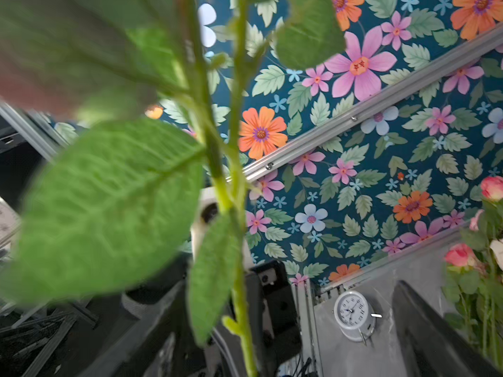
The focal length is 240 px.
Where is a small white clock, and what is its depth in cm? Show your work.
Pixel: (353, 313)
Edge pixels: (339, 326), (370, 305)
Size in pixels = √((370 − 339)² + (326 − 305)²) = 37 px
Real size ≈ 8.1 cm
Depth = focal length × real size / size in pixels = 240 × 8.1 / 37 = 52.5 cm
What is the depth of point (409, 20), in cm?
46.5
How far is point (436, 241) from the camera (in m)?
0.637
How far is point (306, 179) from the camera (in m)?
0.593
